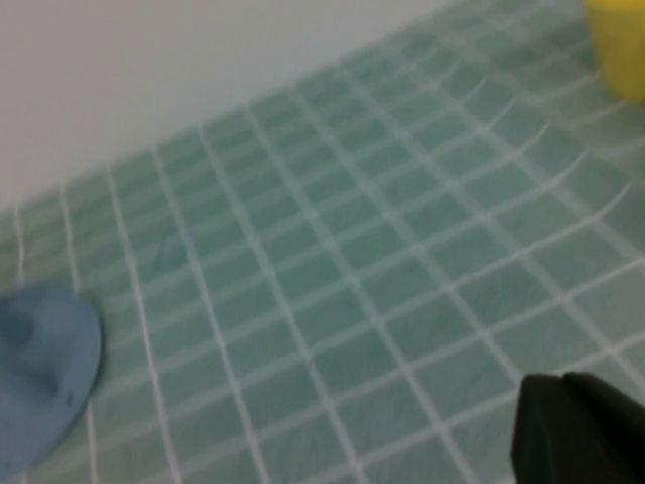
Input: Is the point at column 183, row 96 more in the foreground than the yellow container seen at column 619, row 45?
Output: No
